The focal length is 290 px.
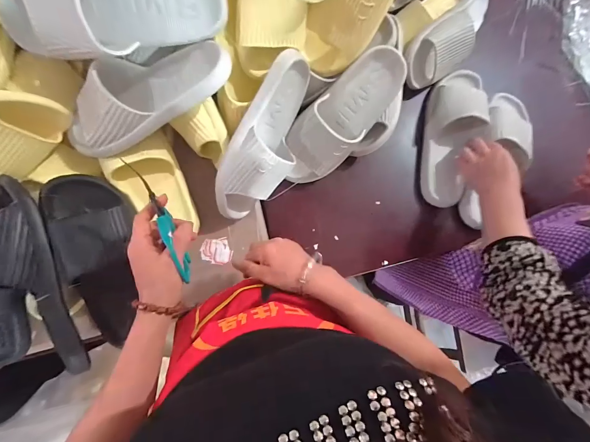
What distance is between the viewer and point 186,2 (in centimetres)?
37.1

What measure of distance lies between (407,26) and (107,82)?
0.531 meters

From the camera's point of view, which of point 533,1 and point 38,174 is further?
point 533,1

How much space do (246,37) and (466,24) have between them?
0.399m

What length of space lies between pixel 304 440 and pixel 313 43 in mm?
522

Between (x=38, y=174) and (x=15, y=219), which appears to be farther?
(x=38, y=174)

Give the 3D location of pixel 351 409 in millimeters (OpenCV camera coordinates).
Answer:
(33, 108, 165)

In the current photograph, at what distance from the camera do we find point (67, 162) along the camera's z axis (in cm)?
44.9

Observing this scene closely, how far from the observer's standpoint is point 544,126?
69.6 cm

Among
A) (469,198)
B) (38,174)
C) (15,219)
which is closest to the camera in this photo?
(15,219)

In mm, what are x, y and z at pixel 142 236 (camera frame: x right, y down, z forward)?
(-171, 17, 324)

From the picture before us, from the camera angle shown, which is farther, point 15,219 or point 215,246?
point 215,246

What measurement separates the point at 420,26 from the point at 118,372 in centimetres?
71.5

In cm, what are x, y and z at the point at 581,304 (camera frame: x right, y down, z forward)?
(33.8, 9.9, 34.0)

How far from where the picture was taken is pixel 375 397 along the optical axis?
166 millimetres

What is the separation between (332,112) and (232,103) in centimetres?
17.0

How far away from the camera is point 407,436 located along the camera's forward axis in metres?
0.153

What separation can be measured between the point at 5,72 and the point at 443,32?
2.209 ft

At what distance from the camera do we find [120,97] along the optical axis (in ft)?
1.314

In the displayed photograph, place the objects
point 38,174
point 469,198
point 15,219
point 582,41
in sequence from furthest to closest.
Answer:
point 582,41 > point 469,198 > point 38,174 > point 15,219

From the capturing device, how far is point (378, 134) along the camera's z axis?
0.523 metres

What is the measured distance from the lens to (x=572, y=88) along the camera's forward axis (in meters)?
0.643

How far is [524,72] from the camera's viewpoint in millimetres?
676
